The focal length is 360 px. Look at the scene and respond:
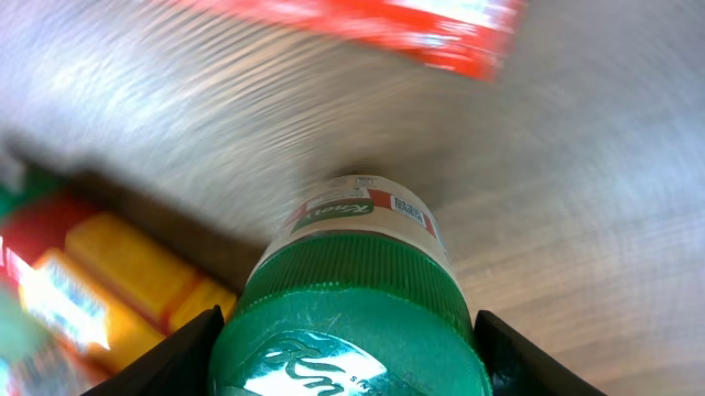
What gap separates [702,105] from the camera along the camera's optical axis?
14.2 centimetres

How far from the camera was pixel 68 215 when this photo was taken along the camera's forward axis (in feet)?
0.496

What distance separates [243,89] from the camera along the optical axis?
5.86 inches

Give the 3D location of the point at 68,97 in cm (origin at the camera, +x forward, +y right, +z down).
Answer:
(15.4, -12.2, -4.3)

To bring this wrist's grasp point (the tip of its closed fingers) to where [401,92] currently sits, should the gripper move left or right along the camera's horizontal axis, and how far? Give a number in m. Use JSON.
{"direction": "right", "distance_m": 0.022}

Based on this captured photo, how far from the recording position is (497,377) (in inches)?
3.07

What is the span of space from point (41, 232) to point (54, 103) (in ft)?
0.188

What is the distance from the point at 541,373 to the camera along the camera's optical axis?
6.2 cm

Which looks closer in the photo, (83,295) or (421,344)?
(421,344)

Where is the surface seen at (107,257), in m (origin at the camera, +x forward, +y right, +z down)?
(0.148, -0.101, 0.026)

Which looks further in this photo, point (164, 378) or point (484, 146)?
point (484, 146)

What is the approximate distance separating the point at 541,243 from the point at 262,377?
0.149 metres

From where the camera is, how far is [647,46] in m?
0.134

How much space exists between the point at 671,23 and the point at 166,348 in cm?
19.1

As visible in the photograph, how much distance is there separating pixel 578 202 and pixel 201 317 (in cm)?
16.2

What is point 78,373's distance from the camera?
134 millimetres

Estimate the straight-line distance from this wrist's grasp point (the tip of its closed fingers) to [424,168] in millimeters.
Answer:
87

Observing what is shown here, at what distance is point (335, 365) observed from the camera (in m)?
0.072

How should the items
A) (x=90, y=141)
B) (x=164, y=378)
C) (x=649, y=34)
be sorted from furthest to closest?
(x=90, y=141) > (x=649, y=34) > (x=164, y=378)

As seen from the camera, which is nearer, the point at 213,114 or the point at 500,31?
the point at 500,31

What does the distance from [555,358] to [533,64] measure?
16.4 centimetres

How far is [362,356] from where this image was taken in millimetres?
71

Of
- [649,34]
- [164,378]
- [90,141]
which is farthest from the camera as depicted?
[90,141]

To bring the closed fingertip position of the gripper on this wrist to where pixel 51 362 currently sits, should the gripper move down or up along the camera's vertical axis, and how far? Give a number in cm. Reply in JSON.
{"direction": "down", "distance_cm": 3.1}

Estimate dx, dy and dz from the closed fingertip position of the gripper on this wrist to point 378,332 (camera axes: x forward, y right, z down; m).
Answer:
(-0.025, 0.006, -0.008)

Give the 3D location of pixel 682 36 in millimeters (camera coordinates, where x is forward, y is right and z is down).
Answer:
(132, 124, -60)

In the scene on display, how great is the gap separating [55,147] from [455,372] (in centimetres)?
19.2
